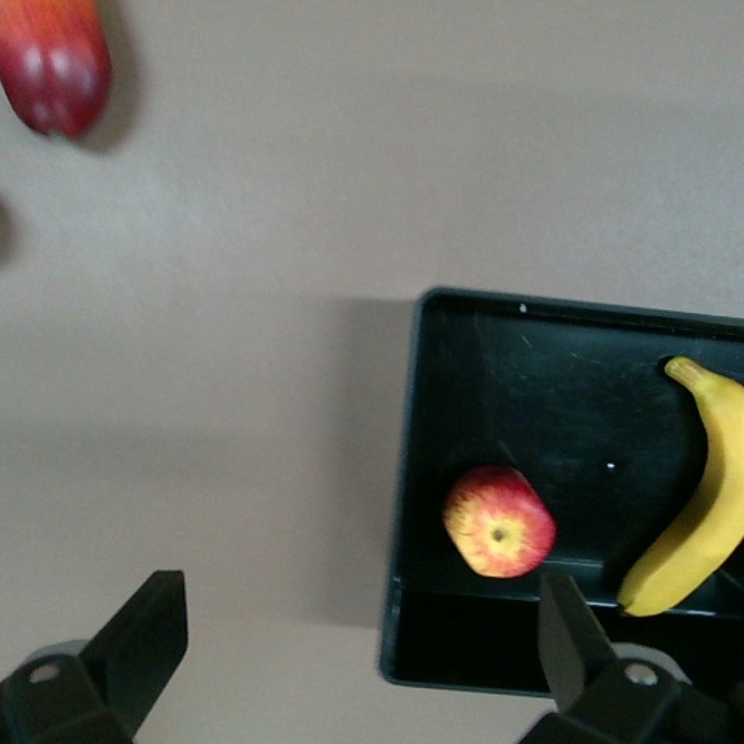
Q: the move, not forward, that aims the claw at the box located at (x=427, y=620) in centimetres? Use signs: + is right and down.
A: (2.9, 13.3)
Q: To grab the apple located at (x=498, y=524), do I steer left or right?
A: right
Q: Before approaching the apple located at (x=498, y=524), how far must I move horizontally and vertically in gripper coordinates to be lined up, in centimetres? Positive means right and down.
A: (7.3, 5.0)
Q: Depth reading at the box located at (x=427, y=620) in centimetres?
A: 42.8
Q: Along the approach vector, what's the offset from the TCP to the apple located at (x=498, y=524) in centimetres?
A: 21.7
